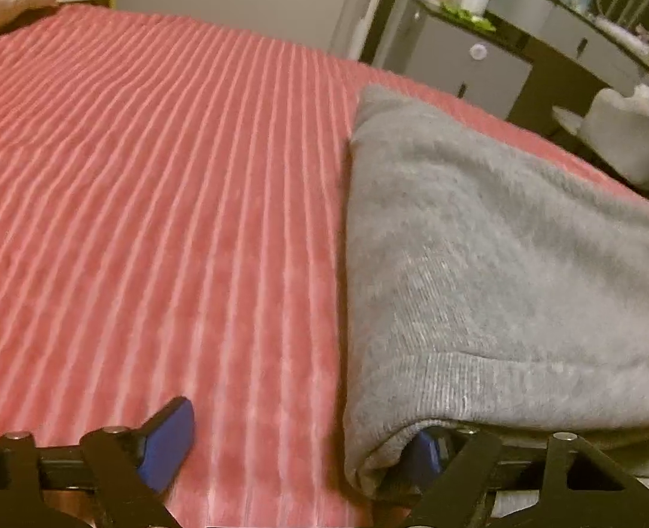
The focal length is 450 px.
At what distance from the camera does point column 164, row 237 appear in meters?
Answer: 0.2
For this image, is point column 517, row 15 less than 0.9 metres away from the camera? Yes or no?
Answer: no
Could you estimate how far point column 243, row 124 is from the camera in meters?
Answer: 0.3
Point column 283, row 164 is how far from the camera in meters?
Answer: 0.3
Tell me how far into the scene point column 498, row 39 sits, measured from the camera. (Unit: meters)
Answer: 1.4
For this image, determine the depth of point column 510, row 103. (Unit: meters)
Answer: 1.5
